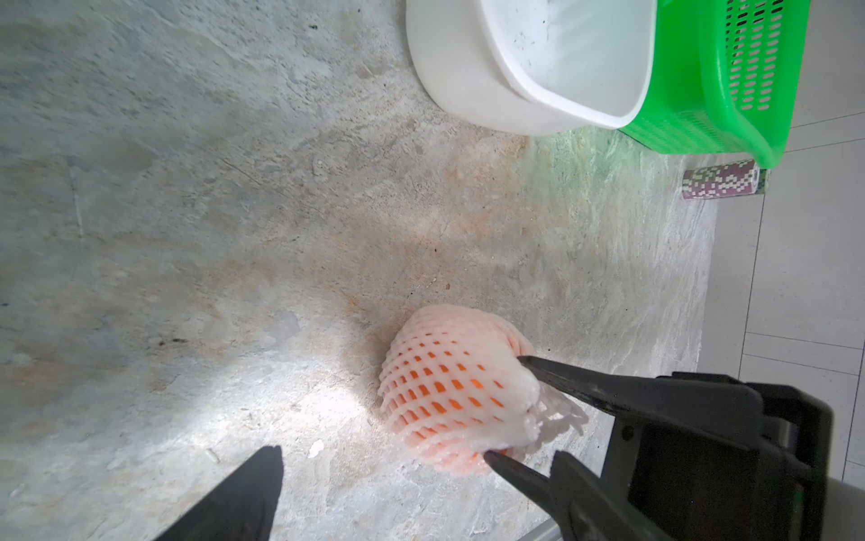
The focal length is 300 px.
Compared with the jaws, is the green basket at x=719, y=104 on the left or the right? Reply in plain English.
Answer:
Horizontally, the green basket at x=719, y=104 is offset from the gripper to the right.
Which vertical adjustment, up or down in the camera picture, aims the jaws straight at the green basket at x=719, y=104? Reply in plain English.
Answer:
To point right at the green basket at x=719, y=104, the image-frame shift for the gripper is up.
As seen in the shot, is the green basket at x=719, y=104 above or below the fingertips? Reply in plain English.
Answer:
In the shot, the green basket at x=719, y=104 is above the fingertips.
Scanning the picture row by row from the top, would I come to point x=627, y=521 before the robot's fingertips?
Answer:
No.
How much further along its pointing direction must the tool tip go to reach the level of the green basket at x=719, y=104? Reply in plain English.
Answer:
The axial distance from the jaws to the green basket at x=719, y=104 is 149 mm.
